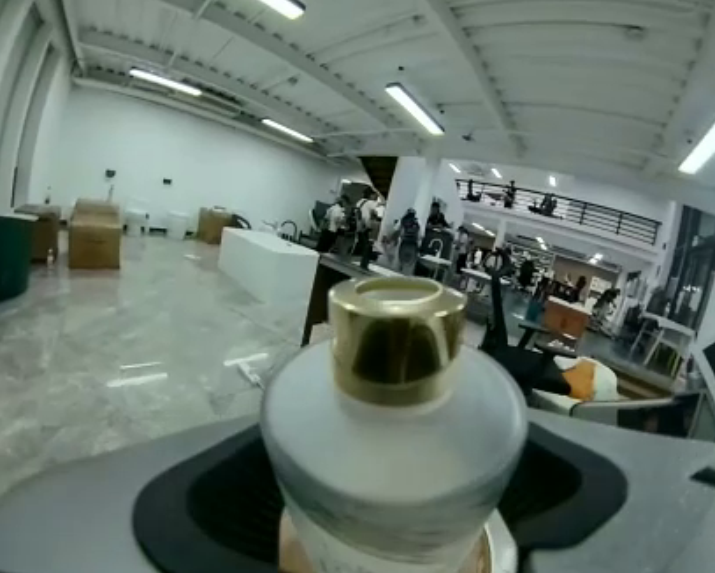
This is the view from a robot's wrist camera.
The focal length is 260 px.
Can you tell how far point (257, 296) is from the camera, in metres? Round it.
2.9

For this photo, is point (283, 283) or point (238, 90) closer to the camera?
point (283, 283)

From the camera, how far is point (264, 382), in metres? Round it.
1.5

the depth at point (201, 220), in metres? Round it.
5.1

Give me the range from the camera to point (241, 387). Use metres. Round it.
1.4

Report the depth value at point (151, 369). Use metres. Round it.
1.3

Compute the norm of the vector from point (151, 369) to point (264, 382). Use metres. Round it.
0.7

